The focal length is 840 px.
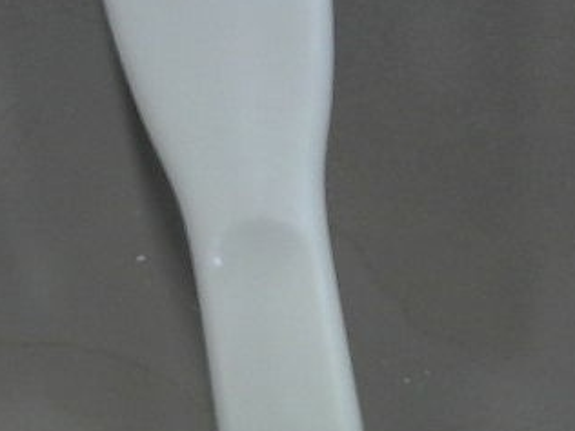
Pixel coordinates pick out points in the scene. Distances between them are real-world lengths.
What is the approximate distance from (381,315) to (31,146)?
9.1cm

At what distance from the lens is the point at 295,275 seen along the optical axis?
150mm

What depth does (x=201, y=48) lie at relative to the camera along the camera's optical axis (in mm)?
139

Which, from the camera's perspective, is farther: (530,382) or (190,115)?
(530,382)

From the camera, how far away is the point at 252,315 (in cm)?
15.1

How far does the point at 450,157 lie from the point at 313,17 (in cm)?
6.8

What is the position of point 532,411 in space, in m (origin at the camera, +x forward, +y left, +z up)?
(0.209, -0.060, -0.048)

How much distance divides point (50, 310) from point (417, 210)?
91 mm

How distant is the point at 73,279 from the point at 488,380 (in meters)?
0.10

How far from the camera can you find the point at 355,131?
195 millimetres

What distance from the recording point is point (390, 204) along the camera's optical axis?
198 millimetres

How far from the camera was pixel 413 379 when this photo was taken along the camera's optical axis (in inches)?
8.11

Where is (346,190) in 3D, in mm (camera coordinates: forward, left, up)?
(197, -14, 6)

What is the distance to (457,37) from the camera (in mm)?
192

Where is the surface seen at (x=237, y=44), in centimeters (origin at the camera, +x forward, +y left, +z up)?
(14.0, 0.8, 2.8)

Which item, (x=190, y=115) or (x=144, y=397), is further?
(x=144, y=397)

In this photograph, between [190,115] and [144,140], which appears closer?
[190,115]

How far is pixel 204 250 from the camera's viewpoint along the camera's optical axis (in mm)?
148

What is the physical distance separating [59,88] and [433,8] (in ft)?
0.28

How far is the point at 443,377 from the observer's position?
0.21m
